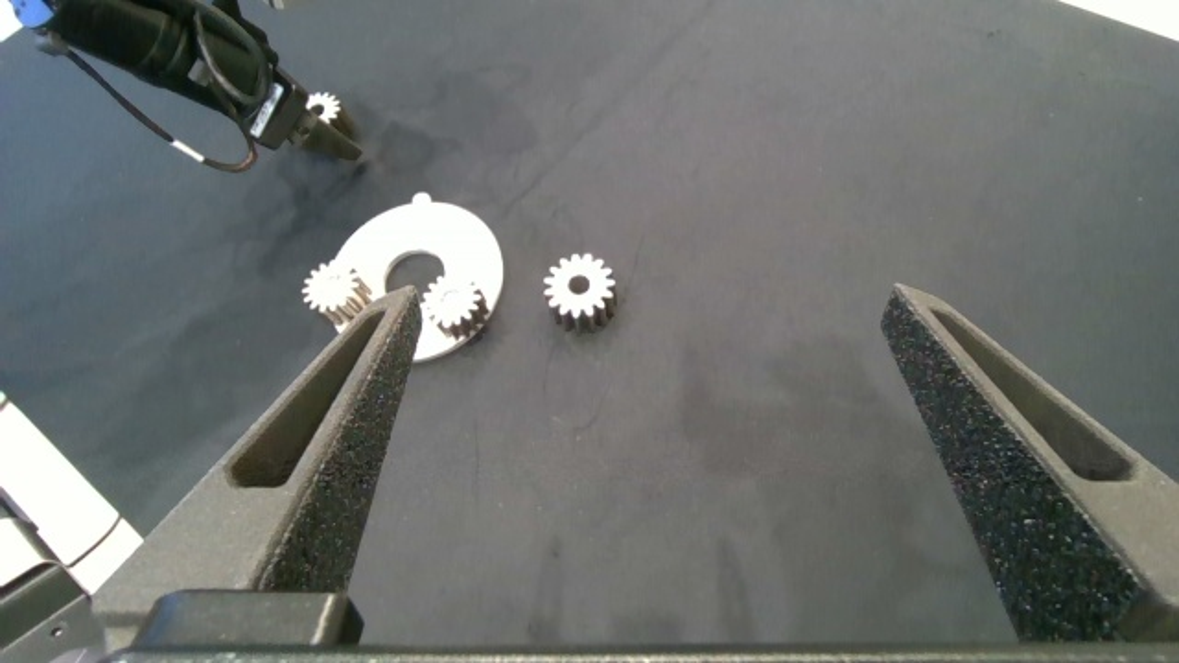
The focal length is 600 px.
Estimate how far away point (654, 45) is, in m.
0.562
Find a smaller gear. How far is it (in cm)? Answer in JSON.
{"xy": [452, 301], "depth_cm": 44.1}
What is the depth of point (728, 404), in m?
0.418
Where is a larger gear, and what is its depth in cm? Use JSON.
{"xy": [583, 302], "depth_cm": 42.3}
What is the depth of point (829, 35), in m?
0.549
